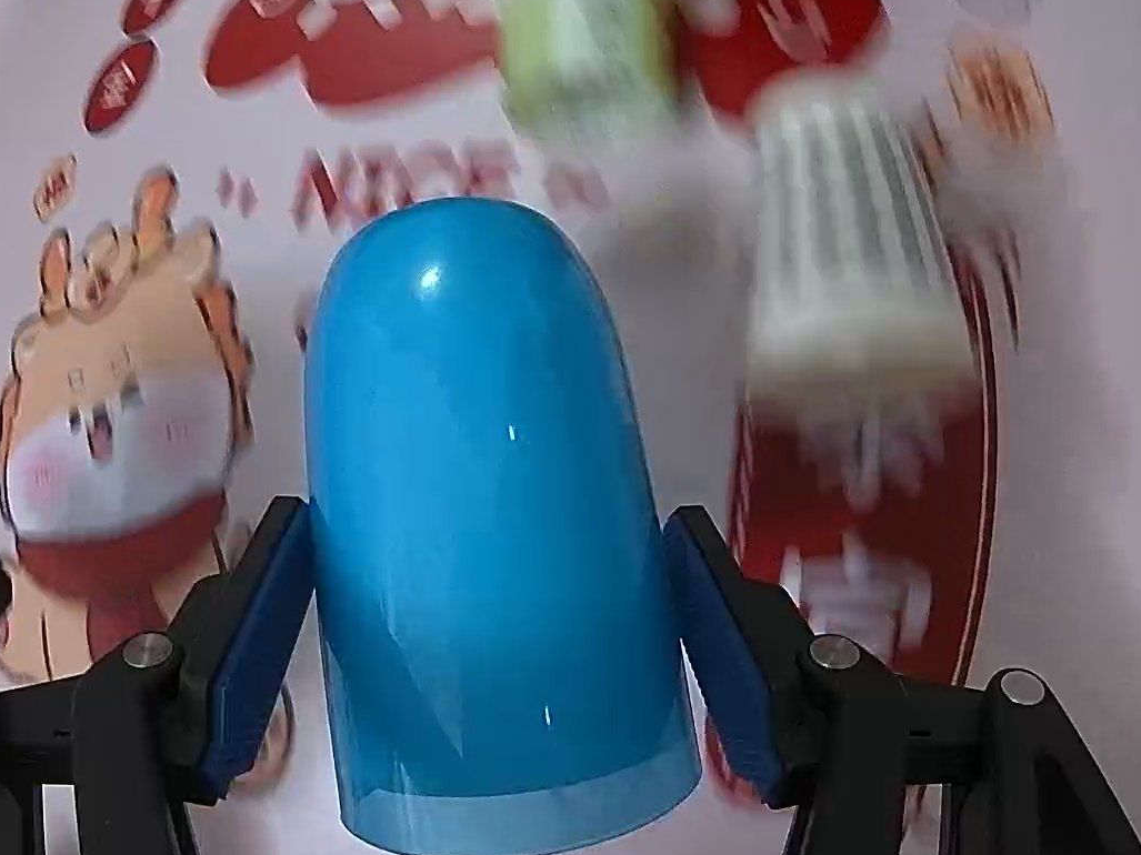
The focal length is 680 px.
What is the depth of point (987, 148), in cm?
19.8
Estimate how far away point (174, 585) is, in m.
0.247
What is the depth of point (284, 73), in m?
0.285
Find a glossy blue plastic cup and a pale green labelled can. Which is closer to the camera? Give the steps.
Glossy blue plastic cup: pixel (504, 683), depth ≈ 9.0 cm
Pale green labelled can: pixel (584, 57), depth ≈ 18.5 cm
Comparison: 9.0 < 18.5
Closer to the camera: glossy blue plastic cup
